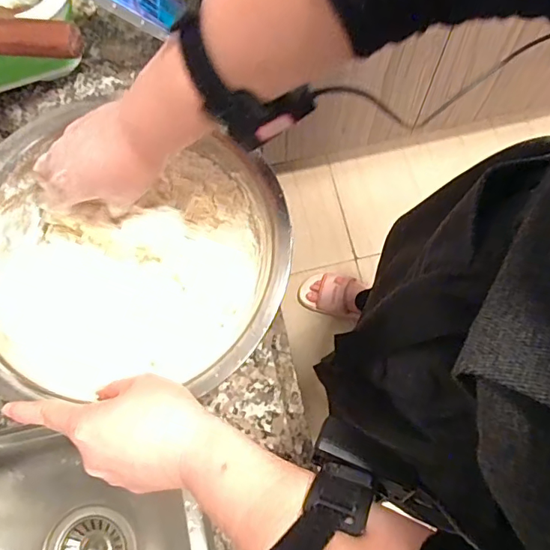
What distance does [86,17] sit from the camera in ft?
1.90

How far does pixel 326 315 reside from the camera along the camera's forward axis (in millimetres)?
1273

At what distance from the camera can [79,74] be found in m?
0.56

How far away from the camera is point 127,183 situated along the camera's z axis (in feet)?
1.25

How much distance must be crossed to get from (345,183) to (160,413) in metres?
1.18

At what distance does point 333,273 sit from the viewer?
1.31 m

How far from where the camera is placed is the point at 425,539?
26.6 cm

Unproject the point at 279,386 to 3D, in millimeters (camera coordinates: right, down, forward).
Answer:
(6, 103, 452)

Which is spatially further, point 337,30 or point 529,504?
point 337,30

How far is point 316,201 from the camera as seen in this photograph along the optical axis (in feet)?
4.59

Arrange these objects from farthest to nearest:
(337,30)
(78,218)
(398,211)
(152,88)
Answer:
1. (398,211)
2. (78,218)
3. (152,88)
4. (337,30)

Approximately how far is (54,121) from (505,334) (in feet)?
1.36

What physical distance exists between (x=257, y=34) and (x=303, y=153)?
1.18 meters

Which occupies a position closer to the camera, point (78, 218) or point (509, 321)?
point (509, 321)

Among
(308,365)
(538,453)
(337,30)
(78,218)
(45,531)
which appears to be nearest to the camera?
(538,453)

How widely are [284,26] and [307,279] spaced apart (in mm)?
1061

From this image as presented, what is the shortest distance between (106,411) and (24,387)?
0.09m

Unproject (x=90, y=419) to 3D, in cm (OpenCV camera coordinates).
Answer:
(-12.1, 9.6, 33.1)

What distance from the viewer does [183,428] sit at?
1.022 feet

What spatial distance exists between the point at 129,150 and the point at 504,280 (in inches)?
10.49

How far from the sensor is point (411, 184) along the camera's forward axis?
1.41 m

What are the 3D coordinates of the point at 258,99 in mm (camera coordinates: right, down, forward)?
(-9, -111, 312)

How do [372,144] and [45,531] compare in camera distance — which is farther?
[372,144]
